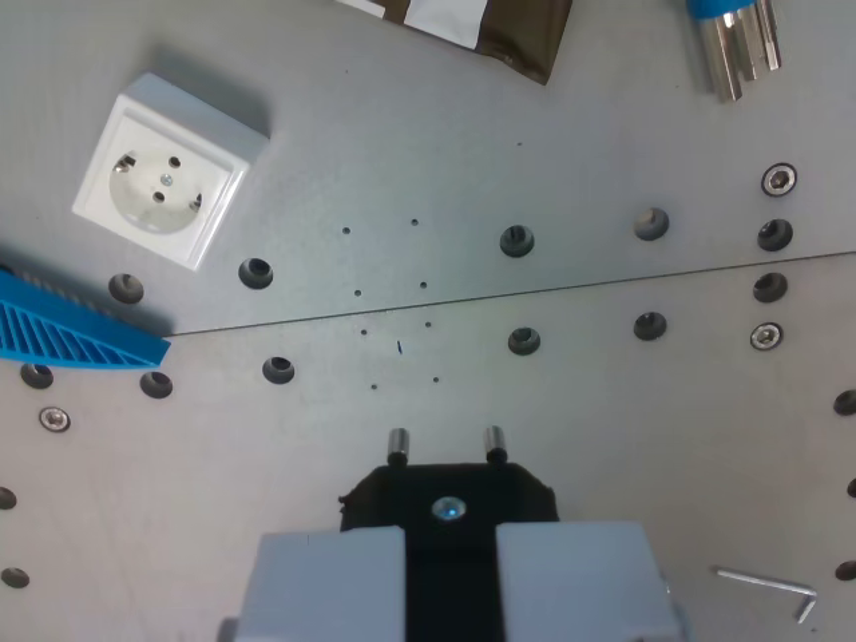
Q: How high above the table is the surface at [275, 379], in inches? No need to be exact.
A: 0 inches
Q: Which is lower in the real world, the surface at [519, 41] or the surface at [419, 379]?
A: the surface at [419, 379]
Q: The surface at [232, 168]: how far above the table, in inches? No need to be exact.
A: 2 inches
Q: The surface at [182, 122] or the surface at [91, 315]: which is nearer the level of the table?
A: the surface at [91, 315]
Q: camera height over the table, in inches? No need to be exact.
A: 16 inches
